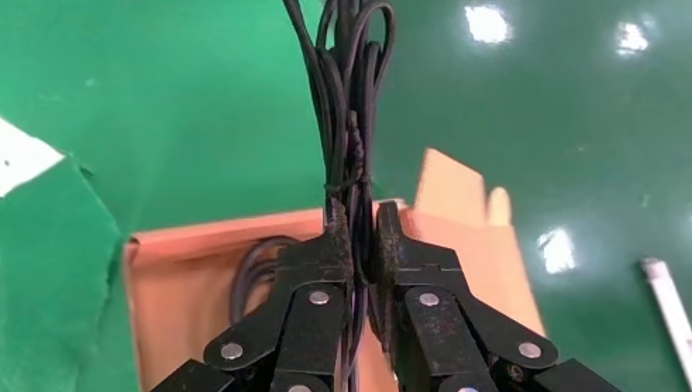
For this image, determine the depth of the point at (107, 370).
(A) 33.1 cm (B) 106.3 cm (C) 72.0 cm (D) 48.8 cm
(A) 33.1 cm
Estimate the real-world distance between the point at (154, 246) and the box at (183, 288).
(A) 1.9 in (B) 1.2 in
(A) 1.9 in
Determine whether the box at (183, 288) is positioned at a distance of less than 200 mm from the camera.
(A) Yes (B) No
(B) No
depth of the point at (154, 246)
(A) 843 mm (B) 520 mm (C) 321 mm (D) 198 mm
(C) 321 mm
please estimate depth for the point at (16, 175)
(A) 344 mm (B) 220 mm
(A) 344 mm
